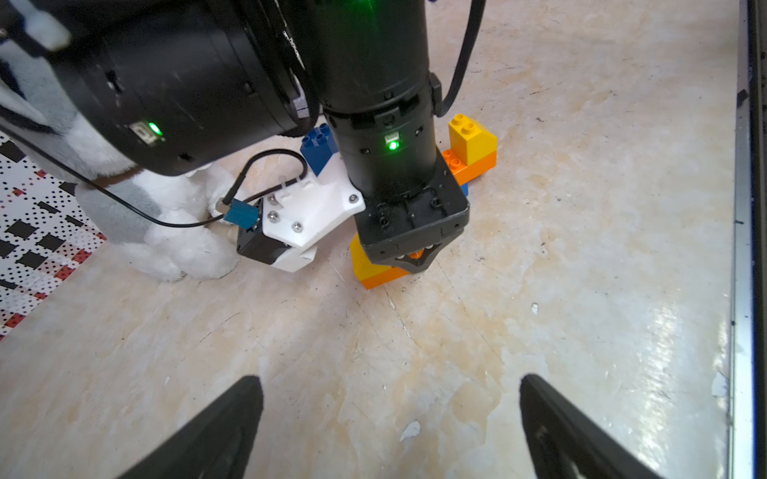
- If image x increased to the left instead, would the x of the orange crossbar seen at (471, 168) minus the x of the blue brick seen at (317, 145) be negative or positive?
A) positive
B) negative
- B
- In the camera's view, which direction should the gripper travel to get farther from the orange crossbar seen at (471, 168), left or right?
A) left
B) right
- A
